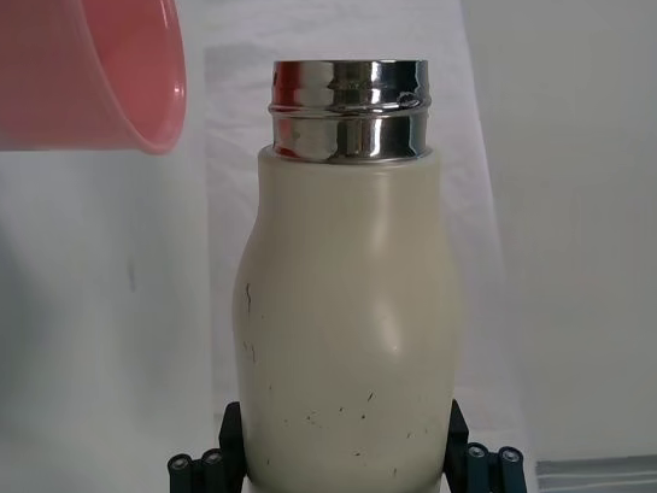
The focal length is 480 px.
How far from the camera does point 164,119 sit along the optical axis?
0.142m

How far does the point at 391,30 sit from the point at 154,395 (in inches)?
19.53

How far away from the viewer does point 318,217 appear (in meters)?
0.110

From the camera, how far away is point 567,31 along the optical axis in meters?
0.755

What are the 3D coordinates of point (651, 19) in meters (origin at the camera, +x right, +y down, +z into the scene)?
(0.498, -0.349, 0.743)

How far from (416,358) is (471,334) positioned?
0.398 m

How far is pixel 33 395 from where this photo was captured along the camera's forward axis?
187 mm

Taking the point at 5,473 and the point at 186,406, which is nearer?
the point at 5,473

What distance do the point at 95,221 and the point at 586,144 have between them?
738mm

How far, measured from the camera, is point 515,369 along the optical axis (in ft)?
1.591

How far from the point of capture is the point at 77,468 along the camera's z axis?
0.211 m

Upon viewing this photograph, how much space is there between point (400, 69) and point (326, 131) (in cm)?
2.2

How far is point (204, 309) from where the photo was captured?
43.5cm

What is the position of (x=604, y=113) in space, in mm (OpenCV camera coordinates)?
(431, -207, 747)

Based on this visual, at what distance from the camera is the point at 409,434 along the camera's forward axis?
0.130 meters

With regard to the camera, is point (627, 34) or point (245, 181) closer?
point (245, 181)

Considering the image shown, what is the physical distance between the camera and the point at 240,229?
0.531m

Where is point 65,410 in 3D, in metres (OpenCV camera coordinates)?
(-0.118, 0.074, 0.208)

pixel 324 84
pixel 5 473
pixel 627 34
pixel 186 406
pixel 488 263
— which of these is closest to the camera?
pixel 324 84

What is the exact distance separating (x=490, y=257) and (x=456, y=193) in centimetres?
8.0

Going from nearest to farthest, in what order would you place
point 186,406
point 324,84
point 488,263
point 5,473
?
point 324,84, point 5,473, point 186,406, point 488,263

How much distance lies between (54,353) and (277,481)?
127 mm

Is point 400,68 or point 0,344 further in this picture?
point 0,344
